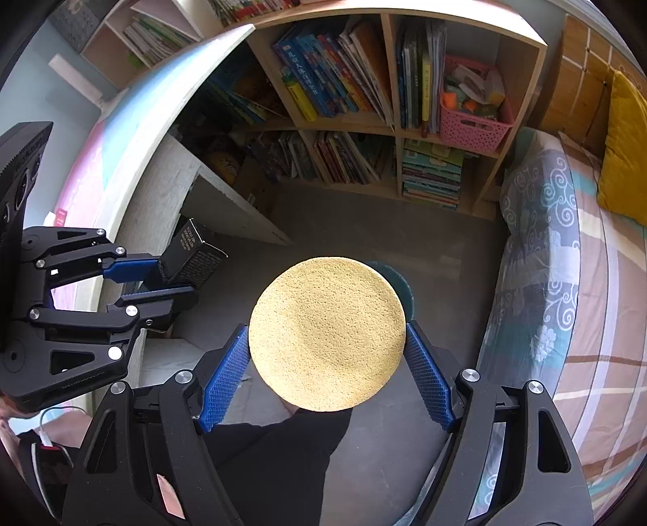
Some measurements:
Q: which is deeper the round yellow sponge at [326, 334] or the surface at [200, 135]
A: the surface at [200, 135]
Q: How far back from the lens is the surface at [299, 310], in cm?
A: approx. 11.5 cm
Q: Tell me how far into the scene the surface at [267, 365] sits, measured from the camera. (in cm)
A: approx. 10.7 cm
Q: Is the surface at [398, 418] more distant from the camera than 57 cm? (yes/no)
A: yes
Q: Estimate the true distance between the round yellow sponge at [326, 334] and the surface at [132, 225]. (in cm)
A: approx. 41.4 cm
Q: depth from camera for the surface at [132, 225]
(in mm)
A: approx. 331 mm
